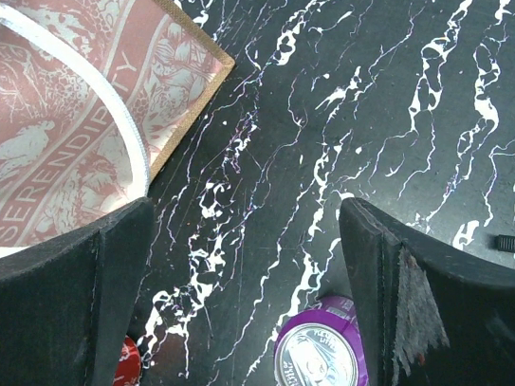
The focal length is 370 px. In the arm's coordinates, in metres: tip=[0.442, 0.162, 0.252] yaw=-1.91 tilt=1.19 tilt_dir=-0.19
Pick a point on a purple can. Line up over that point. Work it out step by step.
Purple can: at (318, 345)
Where the gripper would land: (337, 242)
Gap right in the image ≈ 0.000 m
Gap up in the image ≈ -0.073 m
Image right, in the arm's axes = (cos(yaw), sin(yaw)) = (cos(-1.91), sin(-1.91)) = (-0.333, -0.943)
Image up, in the arm's axes = (-sin(yaw), cos(yaw)) = (0.943, -0.333)
Move = gap right × image right + gap up × image up = 0.000 × (-0.333, -0.943) + (-0.073) × (0.943, -0.333) = (-0.069, 0.024) m
New position = tip + move = (0.442, 0.162) + (-0.069, 0.024) = (0.373, 0.186) m
Distance to move = √((-0.069)² + 0.024²) = 0.073 m
Lined up already (within 0.02 m)? 0.073 ≥ 0.02, so no
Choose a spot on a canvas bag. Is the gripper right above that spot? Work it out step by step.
Canvas bag: at (90, 75)
Where the gripper would land: (337, 242)
Gap right in the image ≈ -0.126 m
Gap up in the image ≈ 0.098 m
Image right, in the arm's axes = (cos(yaw), sin(yaw)) = (cos(-1.91), sin(-1.91)) = (-0.333, -0.943)
Image up, in the arm's axes = (-sin(yaw), cos(yaw)) = (0.943, -0.333)
Move = gap right × image right + gap up × image up = -0.126 × (-0.333, -0.943) + 0.098 × (0.943, -0.333) = (0.134, 0.086) m
New position = tip + move = (0.442, 0.162) + (0.134, 0.086) = (0.576, 0.248) m
Distance to move = √(0.134² + 0.086²) = 0.159 m
Lined up (within 0.02 m)? 0.159 ≥ 0.02, so no
